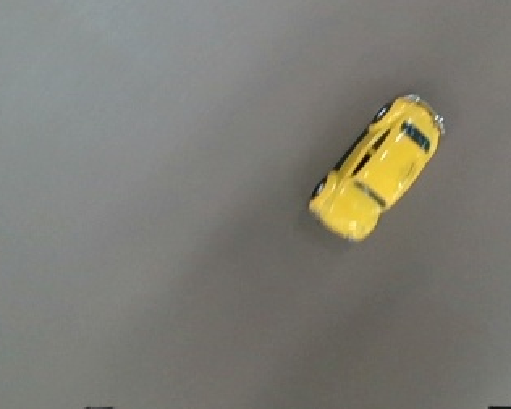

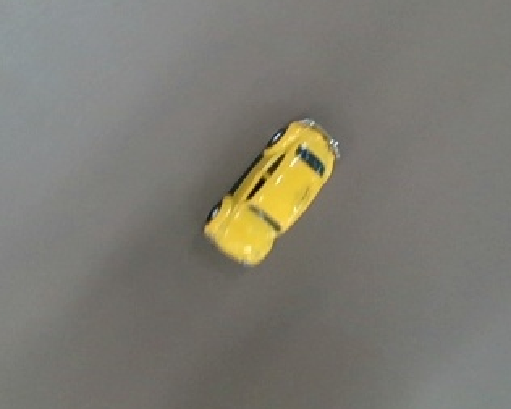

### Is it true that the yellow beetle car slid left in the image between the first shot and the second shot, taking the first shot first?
Yes.

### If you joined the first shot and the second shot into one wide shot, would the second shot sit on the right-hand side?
Yes.

